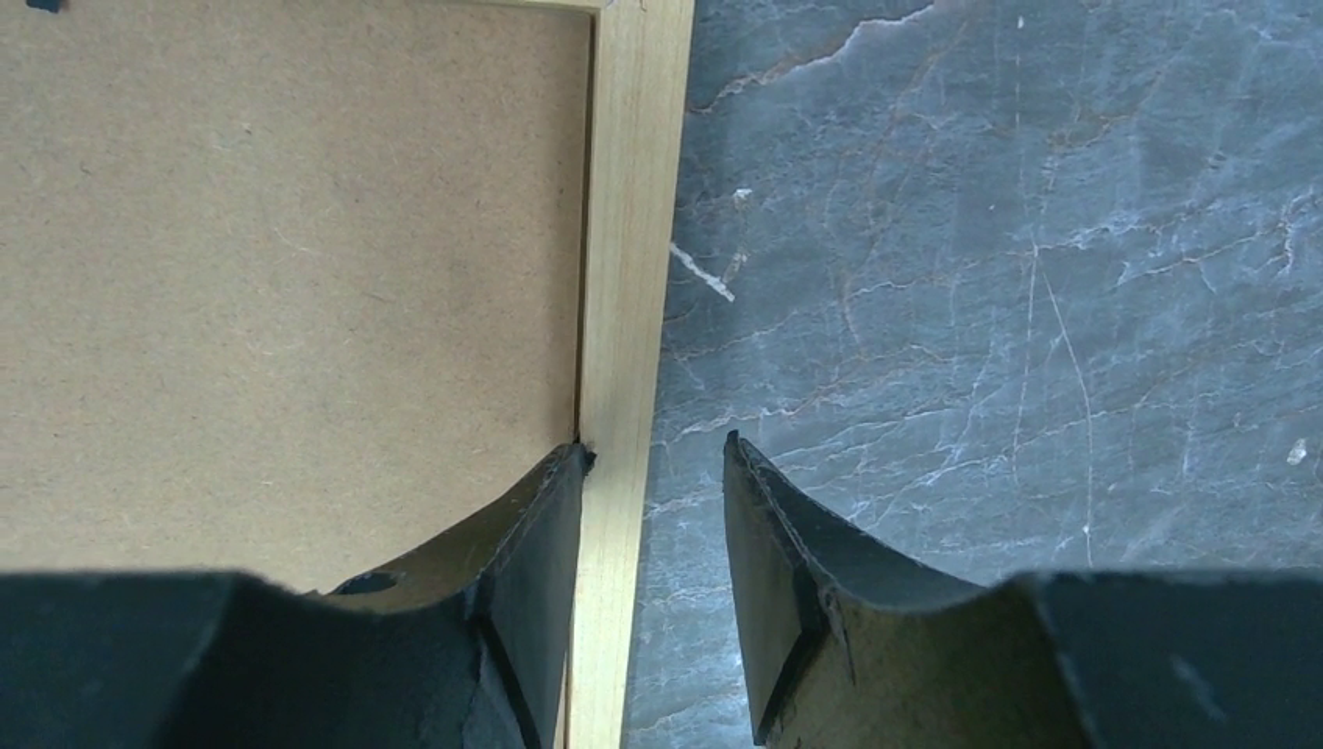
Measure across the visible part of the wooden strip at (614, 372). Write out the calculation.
True span: about 1.6 cm
Opposite edges: (581, 369), (656, 377)
Apparent span = sqrt((656 - 581)^2 + (377 - 369)^2) = 75 px
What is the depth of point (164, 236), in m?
0.119
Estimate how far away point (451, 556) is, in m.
0.082
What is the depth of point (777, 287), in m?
0.153
